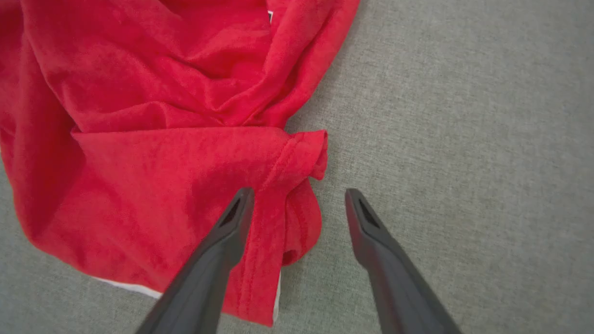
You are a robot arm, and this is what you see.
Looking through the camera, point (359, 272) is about 6 inches away.
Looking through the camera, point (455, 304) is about 6 inches away.
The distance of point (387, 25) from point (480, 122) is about 4 inches.
